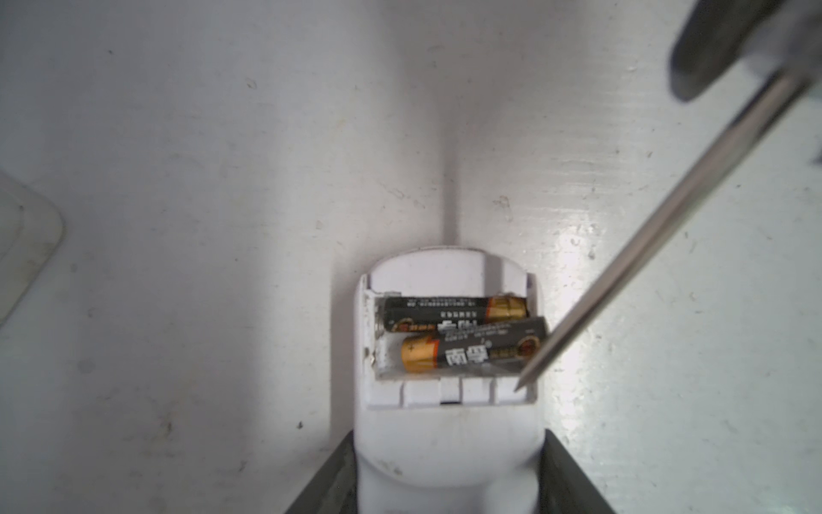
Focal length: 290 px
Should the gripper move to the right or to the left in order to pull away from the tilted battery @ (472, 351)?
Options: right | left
left
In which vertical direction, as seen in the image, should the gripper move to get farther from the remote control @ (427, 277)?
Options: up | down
down
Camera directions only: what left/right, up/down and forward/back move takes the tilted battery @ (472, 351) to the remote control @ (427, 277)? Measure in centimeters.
left: 1.3 centimeters, up: 1.9 centimeters and forward: 0.6 centimeters
